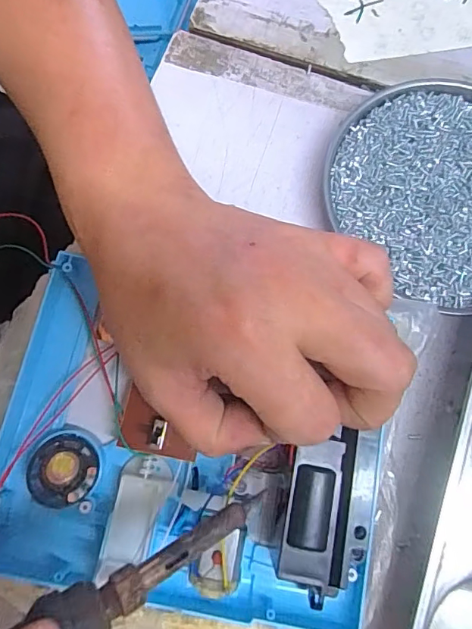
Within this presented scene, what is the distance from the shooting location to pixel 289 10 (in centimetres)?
29.0

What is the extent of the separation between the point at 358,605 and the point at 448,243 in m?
0.179

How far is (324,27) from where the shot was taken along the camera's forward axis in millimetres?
287

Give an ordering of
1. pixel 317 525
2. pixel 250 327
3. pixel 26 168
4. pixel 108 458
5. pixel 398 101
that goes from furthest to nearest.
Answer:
1. pixel 26 168
2. pixel 398 101
3. pixel 108 458
4. pixel 317 525
5. pixel 250 327

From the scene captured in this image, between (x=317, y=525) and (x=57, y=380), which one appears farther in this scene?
(x=57, y=380)

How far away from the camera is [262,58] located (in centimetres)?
28.9

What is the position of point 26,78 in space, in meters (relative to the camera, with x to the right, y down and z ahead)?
(-0.094, -0.106, 0.205)

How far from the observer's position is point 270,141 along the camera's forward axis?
0.281 meters

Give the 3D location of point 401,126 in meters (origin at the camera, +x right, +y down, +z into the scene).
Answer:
(0.097, -0.111, 0.263)

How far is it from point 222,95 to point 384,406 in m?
0.222

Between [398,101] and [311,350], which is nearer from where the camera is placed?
[311,350]

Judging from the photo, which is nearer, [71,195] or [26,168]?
[71,195]

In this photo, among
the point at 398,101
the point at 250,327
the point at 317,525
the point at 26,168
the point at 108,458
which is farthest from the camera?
the point at 26,168

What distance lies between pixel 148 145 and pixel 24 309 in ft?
0.326

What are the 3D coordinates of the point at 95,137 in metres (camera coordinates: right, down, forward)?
(-0.058, -0.073, 0.189)

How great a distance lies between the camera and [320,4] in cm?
28.9

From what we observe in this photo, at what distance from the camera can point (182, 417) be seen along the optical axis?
18.7 cm

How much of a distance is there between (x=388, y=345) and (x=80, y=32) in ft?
0.625

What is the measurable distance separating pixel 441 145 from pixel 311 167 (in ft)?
0.254

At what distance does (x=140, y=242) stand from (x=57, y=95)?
76mm

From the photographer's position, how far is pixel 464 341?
0.258m

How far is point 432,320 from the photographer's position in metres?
0.236

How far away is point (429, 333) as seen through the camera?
234 mm
